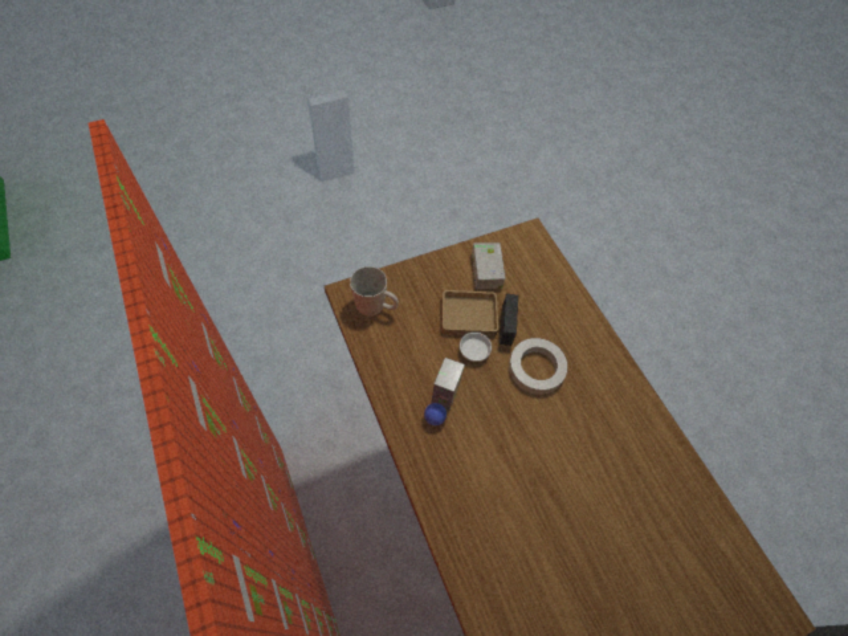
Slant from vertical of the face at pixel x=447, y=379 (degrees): 89 deg
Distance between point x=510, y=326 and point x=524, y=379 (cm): 11.1 cm
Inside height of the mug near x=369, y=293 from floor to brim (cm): 8.2 cm
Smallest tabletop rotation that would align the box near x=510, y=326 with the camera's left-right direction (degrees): 83 deg
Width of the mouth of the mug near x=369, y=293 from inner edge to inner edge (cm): 7.3 cm
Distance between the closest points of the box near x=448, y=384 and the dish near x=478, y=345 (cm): 5.3 cm
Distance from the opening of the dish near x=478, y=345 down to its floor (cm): 1.7 cm
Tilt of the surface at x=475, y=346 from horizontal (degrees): 2 deg
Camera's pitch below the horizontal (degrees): 59 deg
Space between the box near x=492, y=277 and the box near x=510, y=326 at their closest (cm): 4.7 cm
